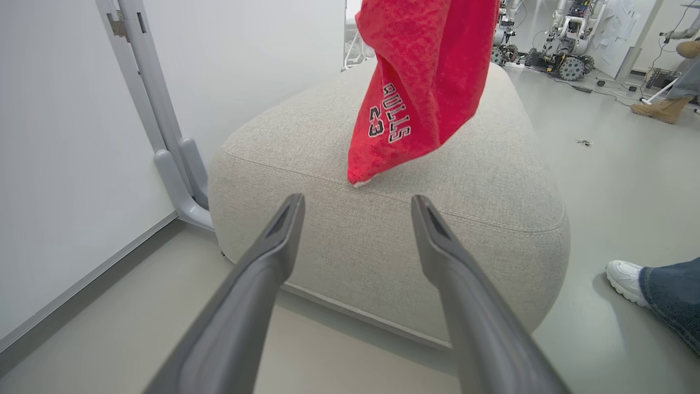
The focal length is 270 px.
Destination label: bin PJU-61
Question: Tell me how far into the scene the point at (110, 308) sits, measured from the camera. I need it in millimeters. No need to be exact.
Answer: Approximately 510 mm.

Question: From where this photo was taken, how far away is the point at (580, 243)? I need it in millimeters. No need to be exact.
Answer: Approximately 731 mm.

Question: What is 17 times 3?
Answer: 17 times 3 is 51.

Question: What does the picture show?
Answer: A red piece of fabric with lettering and the number 23 hangs over a light grey padded seat, seen between two grey gripper fingers.

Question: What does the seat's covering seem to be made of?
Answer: Woven grey fabric

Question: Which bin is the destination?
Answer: PJU-61

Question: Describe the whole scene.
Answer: Two grey gripper fingers point toward a rounded, light grey upholstered seat, with a red cloth item above it. White panels stand on the left, and the floor is pale and smooth. Wheeled robotic equipment is in the background, and people's feet are partly visible on the right.

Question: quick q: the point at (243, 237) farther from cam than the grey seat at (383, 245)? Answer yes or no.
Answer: Yes.

